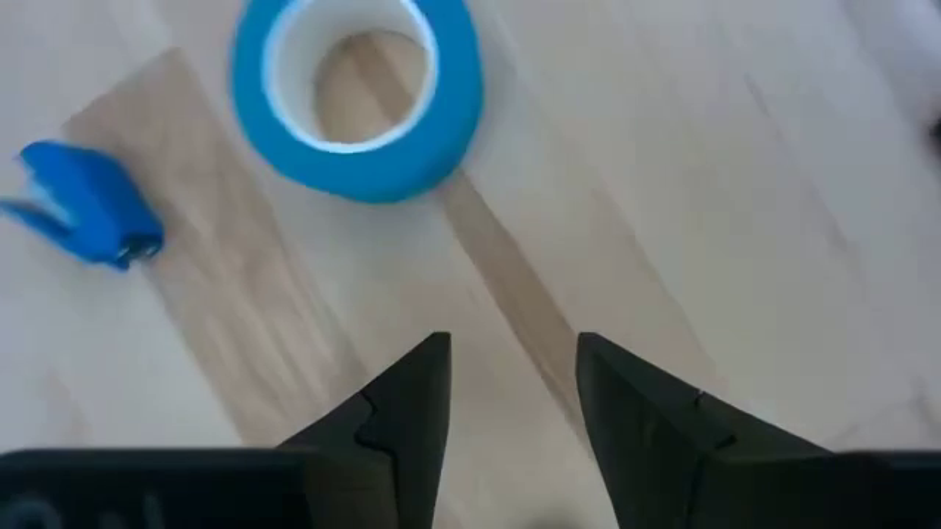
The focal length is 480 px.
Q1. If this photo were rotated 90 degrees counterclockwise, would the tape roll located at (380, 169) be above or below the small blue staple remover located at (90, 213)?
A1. Above

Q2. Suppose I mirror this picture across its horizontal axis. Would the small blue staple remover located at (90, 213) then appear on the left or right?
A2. Left

